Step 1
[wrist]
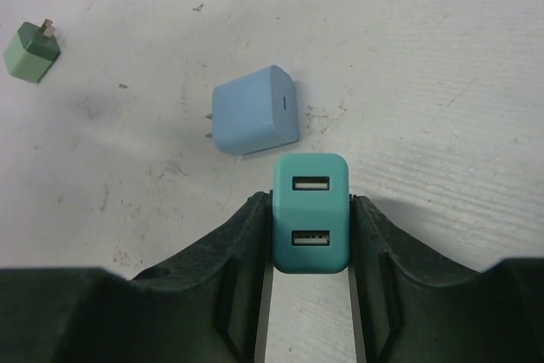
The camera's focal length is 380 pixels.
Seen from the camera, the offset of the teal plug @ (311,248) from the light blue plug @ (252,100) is 34 millimeters to the right, 59 millimeters down and 85 millimeters back.
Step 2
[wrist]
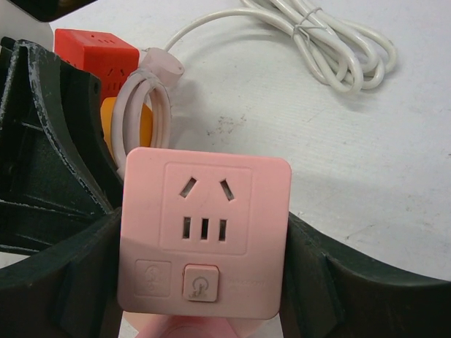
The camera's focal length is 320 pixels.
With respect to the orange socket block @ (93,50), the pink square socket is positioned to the right in the frame.
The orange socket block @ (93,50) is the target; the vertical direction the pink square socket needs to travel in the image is up.
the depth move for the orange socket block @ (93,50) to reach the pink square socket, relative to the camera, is closer
